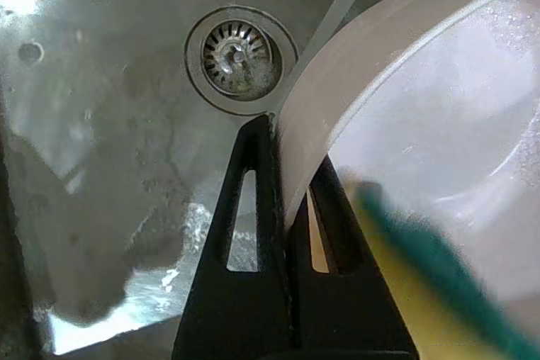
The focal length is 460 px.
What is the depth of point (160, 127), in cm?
42.8
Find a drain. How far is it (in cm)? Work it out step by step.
Position in the image: (240, 49)
Edges: (188, 39), (281, 77)
Span in pixels = sqrt((281 - 188)**2 + (77 - 39)**2) = 100 px
Physical span ~ 9.9 cm
Distance = focal length * physical span / span in pixels = 460 * 9.9 / 100 = 45.5 cm
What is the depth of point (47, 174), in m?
0.40
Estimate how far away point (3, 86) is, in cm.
40.6
